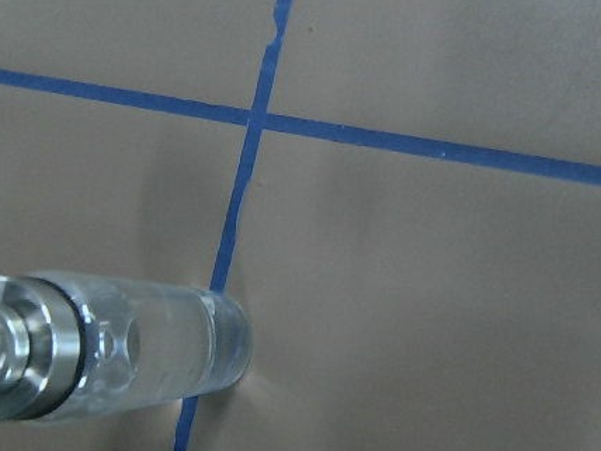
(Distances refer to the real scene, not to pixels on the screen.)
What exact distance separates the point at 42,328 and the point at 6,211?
0.790 ft

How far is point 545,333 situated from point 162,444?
0.753 ft

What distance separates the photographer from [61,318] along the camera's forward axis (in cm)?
23.2

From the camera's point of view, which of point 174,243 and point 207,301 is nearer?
point 207,301

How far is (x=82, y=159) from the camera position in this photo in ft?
1.395

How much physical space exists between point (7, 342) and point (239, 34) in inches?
9.63

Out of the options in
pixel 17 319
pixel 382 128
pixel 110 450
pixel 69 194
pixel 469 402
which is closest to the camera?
pixel 17 319

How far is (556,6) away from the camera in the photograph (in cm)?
34.5

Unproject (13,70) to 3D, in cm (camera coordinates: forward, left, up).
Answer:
(45.0, 19.1, 10.2)

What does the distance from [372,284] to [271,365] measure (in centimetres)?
7.5

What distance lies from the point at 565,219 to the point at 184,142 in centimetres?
22.5

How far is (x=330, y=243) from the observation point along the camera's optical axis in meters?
0.368

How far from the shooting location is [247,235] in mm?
384

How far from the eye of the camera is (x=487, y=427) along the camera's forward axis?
0.329 metres

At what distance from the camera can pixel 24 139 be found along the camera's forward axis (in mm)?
441

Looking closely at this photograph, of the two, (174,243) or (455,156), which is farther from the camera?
(174,243)

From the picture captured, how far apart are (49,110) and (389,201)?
0.768ft

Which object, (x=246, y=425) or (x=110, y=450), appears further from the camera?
(x=110, y=450)

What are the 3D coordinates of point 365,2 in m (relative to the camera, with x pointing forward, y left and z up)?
(0.378, -0.038, 0.127)

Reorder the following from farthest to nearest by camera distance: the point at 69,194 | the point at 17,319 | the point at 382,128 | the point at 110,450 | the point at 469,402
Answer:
1. the point at 69,194
2. the point at 110,450
3. the point at 382,128
4. the point at 469,402
5. the point at 17,319

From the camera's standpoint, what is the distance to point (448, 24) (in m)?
0.362

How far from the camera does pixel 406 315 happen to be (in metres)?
0.350

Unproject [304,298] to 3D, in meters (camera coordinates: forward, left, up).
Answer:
(0.369, -0.002, -0.042)
